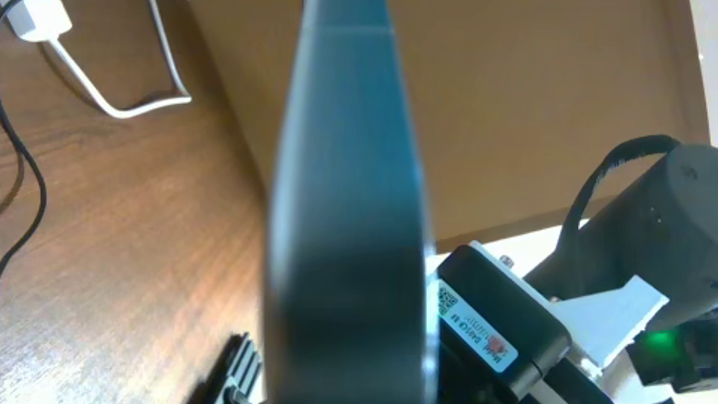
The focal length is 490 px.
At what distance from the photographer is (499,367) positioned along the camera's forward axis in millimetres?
134

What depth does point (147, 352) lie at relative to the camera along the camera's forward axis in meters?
0.51

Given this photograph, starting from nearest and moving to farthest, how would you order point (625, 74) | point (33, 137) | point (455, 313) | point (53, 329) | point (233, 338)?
1. point (455, 313)
2. point (53, 329)
3. point (33, 137)
4. point (233, 338)
5. point (625, 74)

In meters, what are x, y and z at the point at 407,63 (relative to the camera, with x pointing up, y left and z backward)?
(0.246, -0.086, -0.871)

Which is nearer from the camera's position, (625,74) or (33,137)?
(33,137)

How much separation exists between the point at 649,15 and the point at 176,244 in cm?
81.1

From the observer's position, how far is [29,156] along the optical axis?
43.2 centimetres

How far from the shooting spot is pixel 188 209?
675 mm

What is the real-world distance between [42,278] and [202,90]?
1.642 ft

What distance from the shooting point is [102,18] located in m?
0.61

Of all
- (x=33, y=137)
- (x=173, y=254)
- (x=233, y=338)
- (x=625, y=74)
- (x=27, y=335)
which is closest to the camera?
(x=27, y=335)

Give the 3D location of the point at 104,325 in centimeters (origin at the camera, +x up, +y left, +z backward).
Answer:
(-11.8, 24.4, -45.9)

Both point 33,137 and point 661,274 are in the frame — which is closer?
point 661,274

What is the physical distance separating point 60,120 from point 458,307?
485mm

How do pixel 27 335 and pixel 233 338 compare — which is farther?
pixel 233 338

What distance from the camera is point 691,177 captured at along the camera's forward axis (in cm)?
18.7

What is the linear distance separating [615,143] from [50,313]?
2.838 feet

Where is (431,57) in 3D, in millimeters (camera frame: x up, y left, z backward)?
(254, -128, -862)

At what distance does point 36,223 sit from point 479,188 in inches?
28.01

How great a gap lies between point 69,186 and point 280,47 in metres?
0.53

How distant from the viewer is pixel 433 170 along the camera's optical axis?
92.0 cm

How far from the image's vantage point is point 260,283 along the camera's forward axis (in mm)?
787

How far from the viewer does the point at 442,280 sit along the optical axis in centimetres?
15.0
